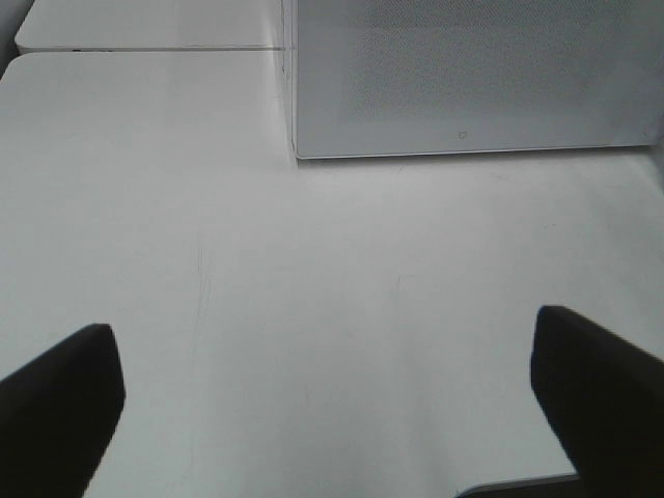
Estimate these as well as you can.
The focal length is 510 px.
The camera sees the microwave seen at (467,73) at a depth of 478mm.
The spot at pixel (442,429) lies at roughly 365mm from the camera.
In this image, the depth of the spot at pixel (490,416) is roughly 372mm.
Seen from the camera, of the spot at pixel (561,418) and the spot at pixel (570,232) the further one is the spot at pixel (570,232).
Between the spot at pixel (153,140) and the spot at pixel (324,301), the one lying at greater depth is the spot at pixel (153,140).
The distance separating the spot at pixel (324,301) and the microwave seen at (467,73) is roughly 249mm.
